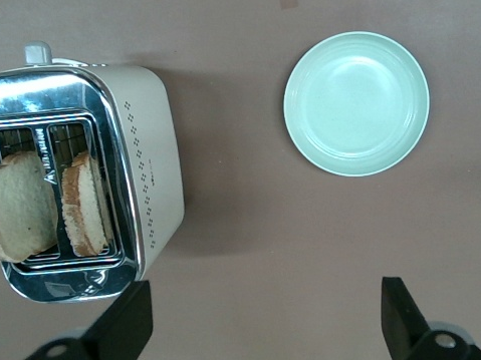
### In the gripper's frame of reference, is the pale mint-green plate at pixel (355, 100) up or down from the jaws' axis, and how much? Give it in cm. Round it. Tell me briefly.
You'd move 8 centimeters up.

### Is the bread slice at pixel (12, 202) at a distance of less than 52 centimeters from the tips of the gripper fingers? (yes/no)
Yes

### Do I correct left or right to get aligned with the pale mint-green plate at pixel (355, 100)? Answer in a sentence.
Horizontally, the pale mint-green plate at pixel (355, 100) is offset from the gripper to the right.

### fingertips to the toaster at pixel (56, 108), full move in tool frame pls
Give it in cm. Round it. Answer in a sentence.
In the end effector's own frame, reaching the toaster at pixel (56, 108) takes a move of 22 centimeters to the left, 7 centimeters up and 21 centimeters forward.

